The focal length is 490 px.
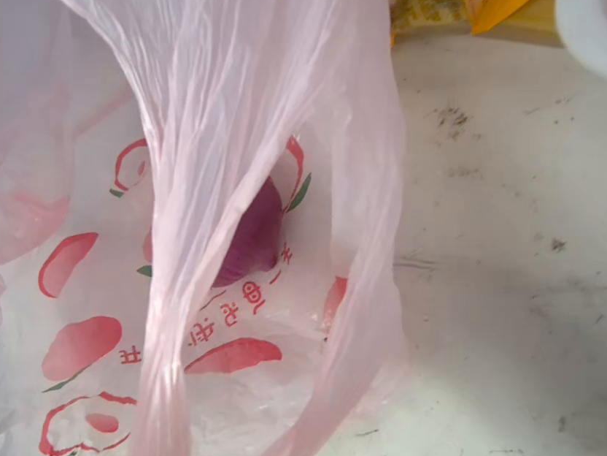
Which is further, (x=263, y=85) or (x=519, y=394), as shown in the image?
(x=519, y=394)

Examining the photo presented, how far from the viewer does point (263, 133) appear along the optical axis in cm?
13.7

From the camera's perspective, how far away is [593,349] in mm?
232

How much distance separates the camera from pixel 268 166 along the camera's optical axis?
0.450 feet

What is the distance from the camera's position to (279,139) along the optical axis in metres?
0.139

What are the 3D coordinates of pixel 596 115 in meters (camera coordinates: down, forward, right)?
(-0.053, 0.282, 0.155)

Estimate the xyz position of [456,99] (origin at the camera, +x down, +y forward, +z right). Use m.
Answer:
(-0.072, 0.323, 0.093)

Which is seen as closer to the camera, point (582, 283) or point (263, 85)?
point (263, 85)

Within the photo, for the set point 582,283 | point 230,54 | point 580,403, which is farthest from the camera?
point 582,283

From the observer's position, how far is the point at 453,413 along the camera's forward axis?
244 millimetres

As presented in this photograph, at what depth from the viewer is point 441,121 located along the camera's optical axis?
32.1 cm

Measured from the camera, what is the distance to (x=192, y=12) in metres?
0.130

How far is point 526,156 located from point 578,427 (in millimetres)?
138

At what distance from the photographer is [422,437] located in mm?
245

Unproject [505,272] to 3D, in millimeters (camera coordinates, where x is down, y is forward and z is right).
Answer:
(24, 265, 106)

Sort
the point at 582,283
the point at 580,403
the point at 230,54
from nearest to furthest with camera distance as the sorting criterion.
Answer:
the point at 230,54 < the point at 580,403 < the point at 582,283

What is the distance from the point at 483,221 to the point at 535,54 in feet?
0.337

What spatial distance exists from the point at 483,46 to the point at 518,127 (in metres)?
0.062

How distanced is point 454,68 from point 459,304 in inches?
5.81

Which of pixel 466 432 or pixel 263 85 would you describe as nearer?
pixel 263 85

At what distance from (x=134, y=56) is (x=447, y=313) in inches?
8.00

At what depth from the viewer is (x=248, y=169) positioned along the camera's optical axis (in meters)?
0.135

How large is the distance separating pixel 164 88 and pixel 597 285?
0.722 ft
